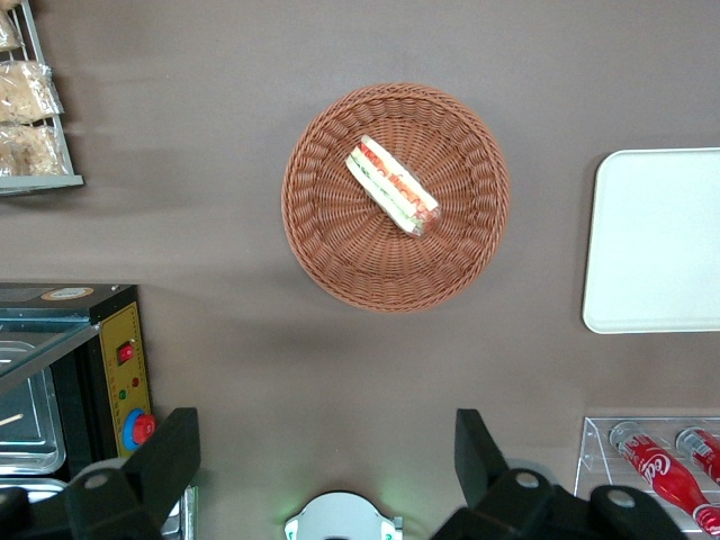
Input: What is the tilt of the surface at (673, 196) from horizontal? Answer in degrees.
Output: 1°
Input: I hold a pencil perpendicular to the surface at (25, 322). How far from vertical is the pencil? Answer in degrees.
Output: 19°
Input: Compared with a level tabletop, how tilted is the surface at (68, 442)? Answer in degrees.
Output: 19°
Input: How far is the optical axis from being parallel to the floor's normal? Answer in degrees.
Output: 13°
